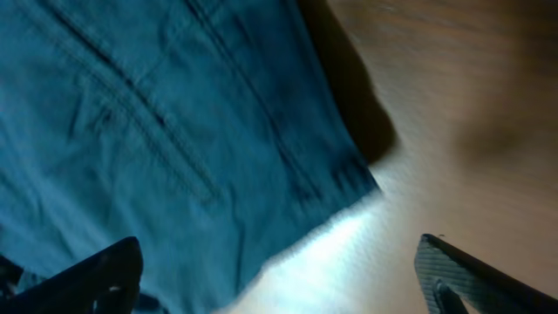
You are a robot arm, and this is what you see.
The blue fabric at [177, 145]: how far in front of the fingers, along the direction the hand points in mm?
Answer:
64 mm.
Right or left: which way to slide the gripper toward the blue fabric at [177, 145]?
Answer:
Left.
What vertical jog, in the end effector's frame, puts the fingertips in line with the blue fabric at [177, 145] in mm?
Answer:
Up by 15 mm.
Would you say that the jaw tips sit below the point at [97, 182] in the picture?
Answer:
Yes.
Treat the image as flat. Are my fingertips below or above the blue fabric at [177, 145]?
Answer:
Below.
